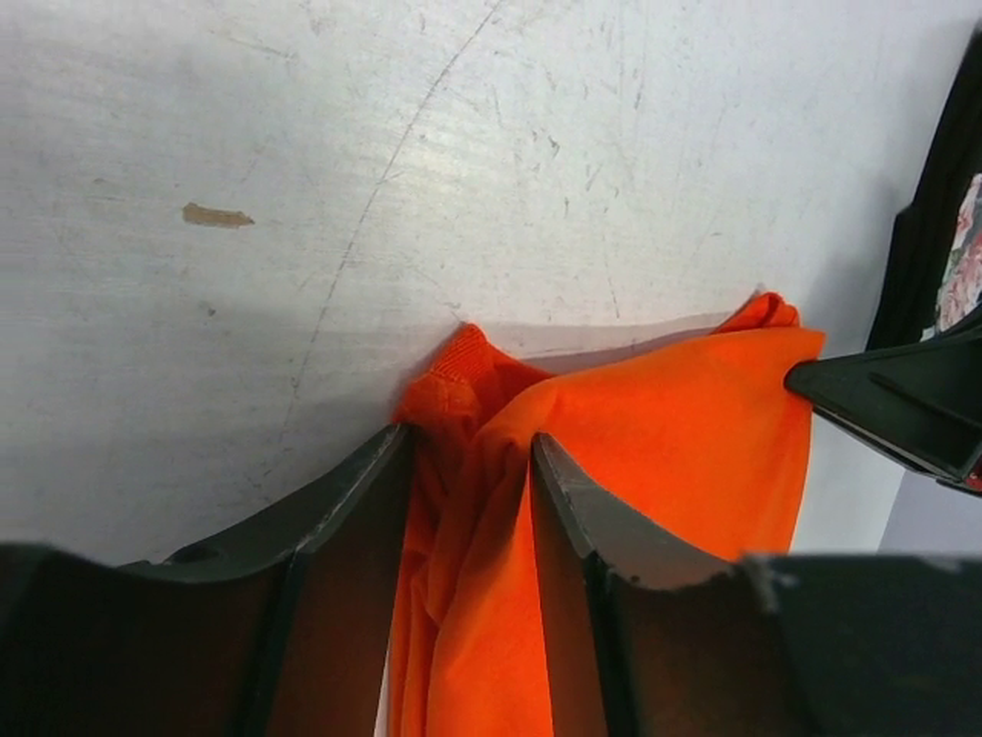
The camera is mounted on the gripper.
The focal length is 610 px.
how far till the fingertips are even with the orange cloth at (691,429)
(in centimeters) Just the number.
5.7
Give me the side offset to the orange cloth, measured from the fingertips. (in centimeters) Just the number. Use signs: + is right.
8.6
